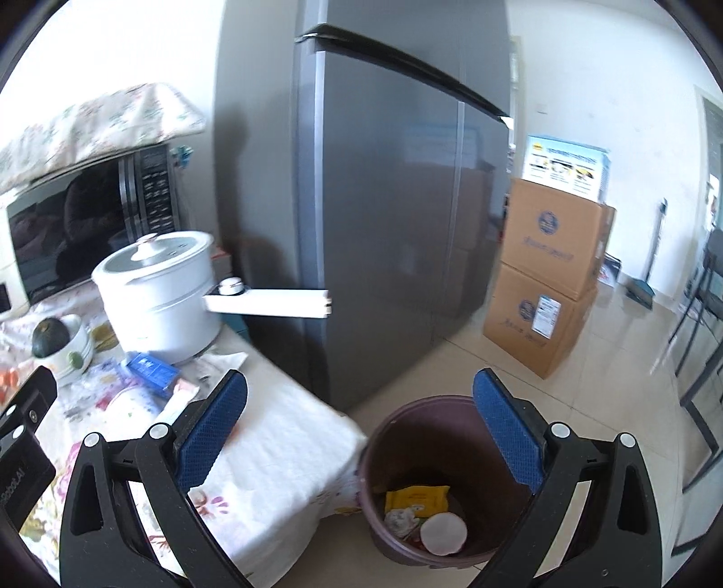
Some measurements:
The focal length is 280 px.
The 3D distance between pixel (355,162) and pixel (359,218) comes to 97 mm.
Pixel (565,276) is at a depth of 674 mm.
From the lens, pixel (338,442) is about 301 mm away.
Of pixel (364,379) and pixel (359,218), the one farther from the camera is pixel (364,379).
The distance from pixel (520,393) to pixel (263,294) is 793 mm.
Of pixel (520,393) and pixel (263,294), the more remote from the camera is pixel (520,393).
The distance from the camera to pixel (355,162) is 408 mm.
